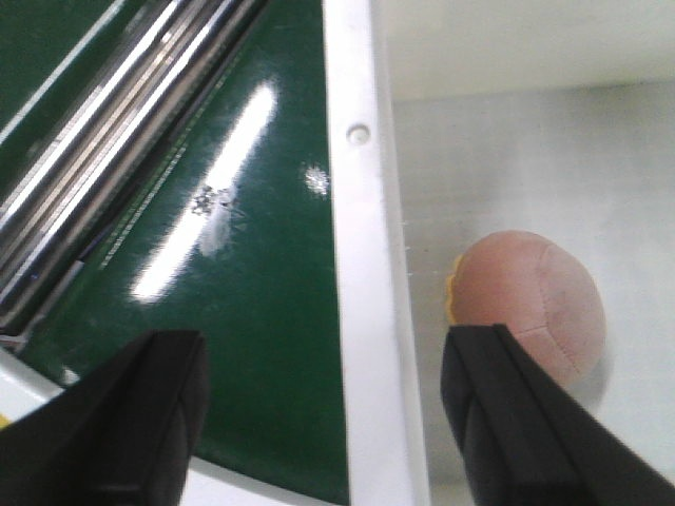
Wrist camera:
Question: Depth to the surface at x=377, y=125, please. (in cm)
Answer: 14.0 cm.

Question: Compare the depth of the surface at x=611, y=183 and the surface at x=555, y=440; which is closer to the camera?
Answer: The surface at x=555, y=440.

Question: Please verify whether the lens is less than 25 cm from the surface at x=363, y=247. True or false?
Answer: True.

